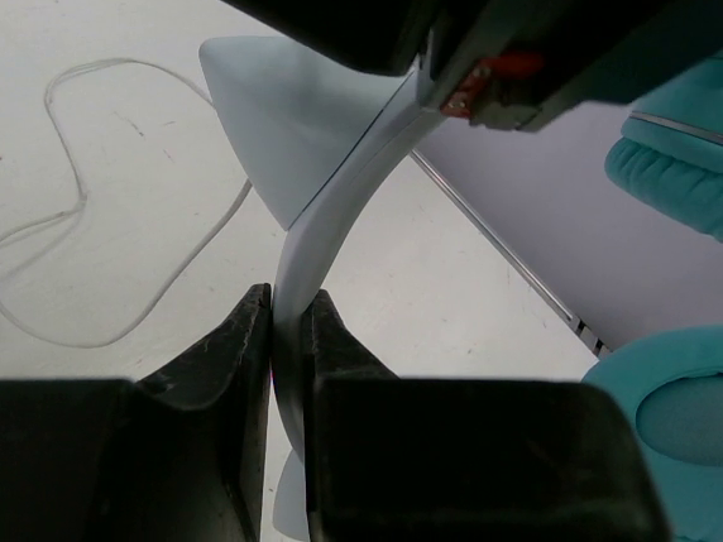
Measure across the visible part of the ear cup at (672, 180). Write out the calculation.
True size ≈ 1.3 cm
Edges: (659, 210), (682, 161)
Size in the image = √((682 − 659)² + (210 − 161)²) = 54 px
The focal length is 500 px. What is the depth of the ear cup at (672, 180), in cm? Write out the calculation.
Distance from the camera = focal length × true size ÷ size in the image = 500 × 1.3 ÷ 54 = 12.0 cm
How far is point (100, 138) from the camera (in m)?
0.403
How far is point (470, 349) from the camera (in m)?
0.468
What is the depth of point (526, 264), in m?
0.607
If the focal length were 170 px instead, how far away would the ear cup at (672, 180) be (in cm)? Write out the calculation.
Distance from the camera = focal length × true size ÷ size in the image = 170 × 1.3 ÷ 54 = 4.1 cm
